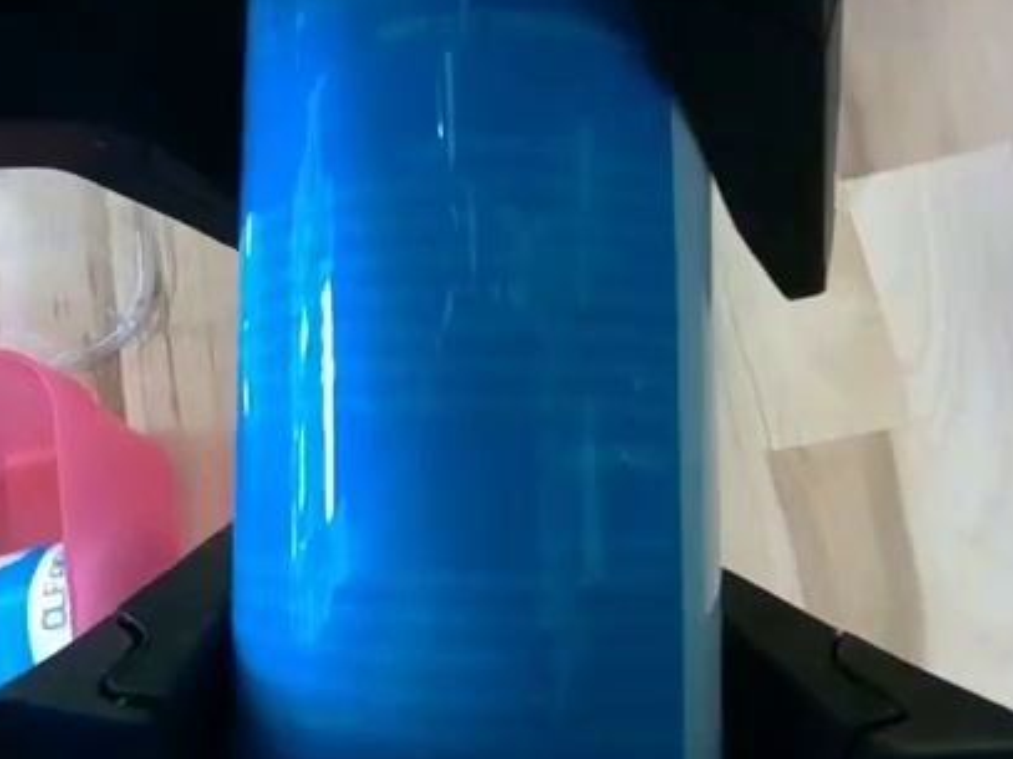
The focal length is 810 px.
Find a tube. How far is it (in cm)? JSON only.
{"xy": [476, 493], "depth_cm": 6.1}
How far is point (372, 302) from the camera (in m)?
0.062
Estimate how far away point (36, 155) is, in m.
0.100
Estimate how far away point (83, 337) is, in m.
0.269
